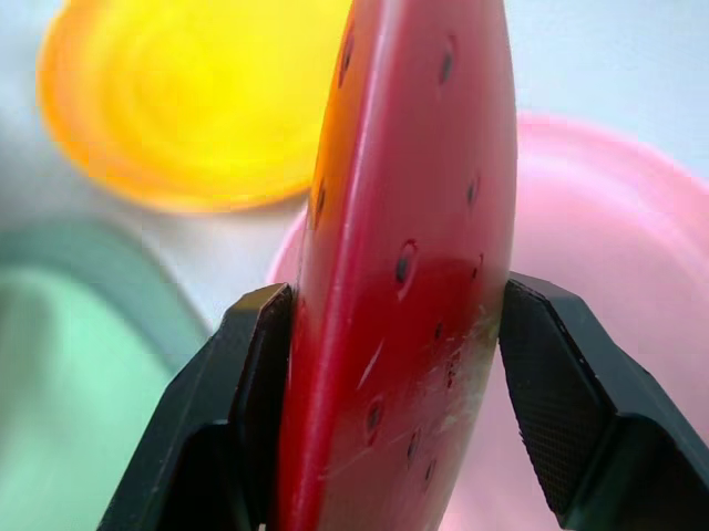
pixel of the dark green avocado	Dark green avocado not visible.
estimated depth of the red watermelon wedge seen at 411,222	6.5 centimeters.
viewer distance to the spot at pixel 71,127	21.3 centimeters.
